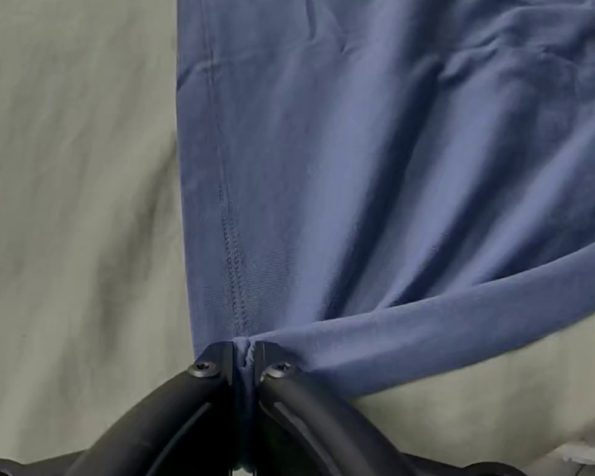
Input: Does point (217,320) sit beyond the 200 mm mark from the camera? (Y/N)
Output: N.
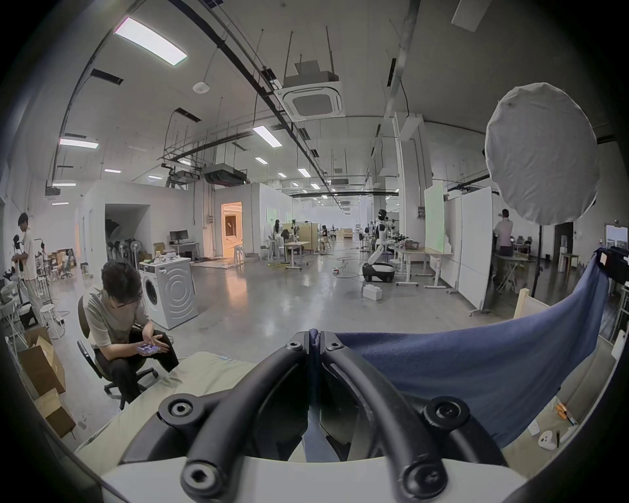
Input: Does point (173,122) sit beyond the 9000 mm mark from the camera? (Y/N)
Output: N.
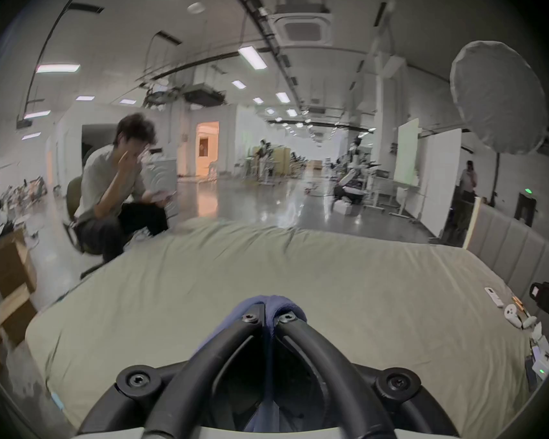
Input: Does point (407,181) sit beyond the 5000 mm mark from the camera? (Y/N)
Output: N.
